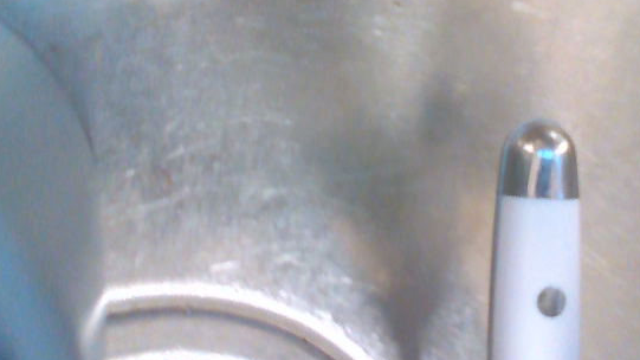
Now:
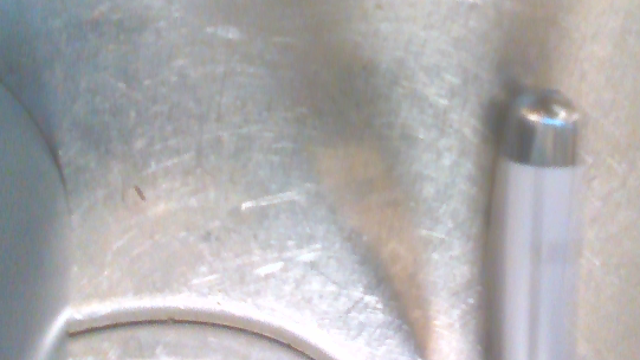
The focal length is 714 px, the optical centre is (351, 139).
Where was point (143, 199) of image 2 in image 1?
[169, 182]
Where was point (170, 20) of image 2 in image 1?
[205, 8]
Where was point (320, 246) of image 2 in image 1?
[335, 238]
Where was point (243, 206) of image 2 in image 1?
[264, 193]
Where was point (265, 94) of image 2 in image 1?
[289, 82]
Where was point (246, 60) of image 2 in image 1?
[273, 49]
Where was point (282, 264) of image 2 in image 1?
[299, 254]
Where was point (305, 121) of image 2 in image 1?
[326, 110]
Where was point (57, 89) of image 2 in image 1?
[95, 69]
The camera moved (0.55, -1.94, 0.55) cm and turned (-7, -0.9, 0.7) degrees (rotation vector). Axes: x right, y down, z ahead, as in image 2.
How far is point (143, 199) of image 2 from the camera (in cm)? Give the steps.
In image 1: (169, 182)
Lens distortion: small
Corrected for the turn = (169, 182) rotated by (7, 0.9, -0.7) degrees = (181, 97)
Parallax in y = 97 - 199 = -102 px
Pixels from centre = 97 - 139 = -42 px
Depth = (focal length * move down - pixels from centre * move ahead) / parallax = (714 * (-1.94) - (-42) * 0.55) / (-102) = (-1385.16 - (-23.1)) / (-102) = -1362.06 / (-102) = 13.4 cm
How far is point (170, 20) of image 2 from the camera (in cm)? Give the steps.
In image 1: (205, 8)
Lens distortion: small
Corrected for the turn = (205, 8) rotated by (7, 0.9, -0.7) degrees = (210, -82)
Parallax in y = -82 - 20 = -102 px
Pixels from centre = -82 - 139 = -221 px
Depth = (focal length * move down - pixels from centre * move ahead) / parallax = (714 * (-1.94) - (-221) * 0.55) / (-102) = (-1385.16 - (-121.55)) / (-102) = -1263.61 / (-102) = 12.4 cm
